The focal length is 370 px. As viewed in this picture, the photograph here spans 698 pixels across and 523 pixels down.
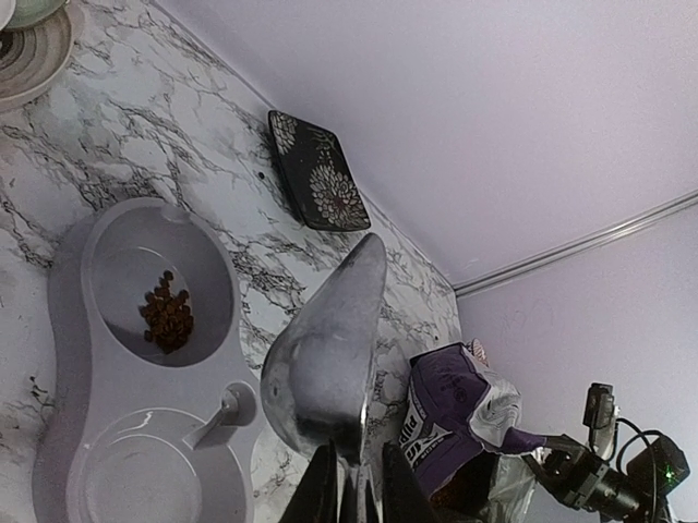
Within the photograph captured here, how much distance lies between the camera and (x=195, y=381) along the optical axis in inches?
9.07

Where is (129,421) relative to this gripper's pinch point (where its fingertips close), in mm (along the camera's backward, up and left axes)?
(-91, -41, 140)

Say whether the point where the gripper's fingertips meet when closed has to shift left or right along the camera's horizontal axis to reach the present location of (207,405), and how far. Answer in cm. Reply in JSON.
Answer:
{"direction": "left", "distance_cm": 10.5}

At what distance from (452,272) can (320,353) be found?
946 mm

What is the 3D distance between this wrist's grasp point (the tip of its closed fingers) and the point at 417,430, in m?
0.398

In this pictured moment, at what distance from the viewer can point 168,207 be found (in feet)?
0.870

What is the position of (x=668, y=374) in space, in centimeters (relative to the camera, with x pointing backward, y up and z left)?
(-62.8, -24.9, -73.6)

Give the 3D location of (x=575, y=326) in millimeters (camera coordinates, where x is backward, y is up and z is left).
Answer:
(-831, -149, -567)

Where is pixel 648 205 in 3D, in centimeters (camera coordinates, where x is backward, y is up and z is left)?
(-78.6, 17.5, -80.7)

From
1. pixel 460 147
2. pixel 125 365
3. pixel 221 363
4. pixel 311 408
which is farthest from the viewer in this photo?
pixel 460 147

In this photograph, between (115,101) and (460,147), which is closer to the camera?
(115,101)

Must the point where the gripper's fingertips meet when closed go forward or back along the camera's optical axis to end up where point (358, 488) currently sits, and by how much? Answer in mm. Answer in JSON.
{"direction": "back", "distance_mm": 23}

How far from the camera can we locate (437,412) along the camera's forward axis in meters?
0.445

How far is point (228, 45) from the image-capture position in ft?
1.548

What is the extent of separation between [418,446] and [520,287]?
705 mm

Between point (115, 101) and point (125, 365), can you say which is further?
point (115, 101)

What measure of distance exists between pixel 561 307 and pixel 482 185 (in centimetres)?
41.8

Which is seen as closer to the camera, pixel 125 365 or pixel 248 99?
pixel 125 365

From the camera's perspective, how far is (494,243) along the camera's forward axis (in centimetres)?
91.1

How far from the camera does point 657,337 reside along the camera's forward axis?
68.3cm

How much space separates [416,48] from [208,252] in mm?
448

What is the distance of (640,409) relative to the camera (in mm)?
637

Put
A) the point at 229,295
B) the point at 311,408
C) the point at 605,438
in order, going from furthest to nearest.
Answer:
the point at 605,438
the point at 229,295
the point at 311,408

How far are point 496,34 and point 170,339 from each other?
1.980ft

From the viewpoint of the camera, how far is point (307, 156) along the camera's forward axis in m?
0.562

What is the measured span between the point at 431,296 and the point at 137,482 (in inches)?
28.27

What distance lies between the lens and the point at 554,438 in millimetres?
355
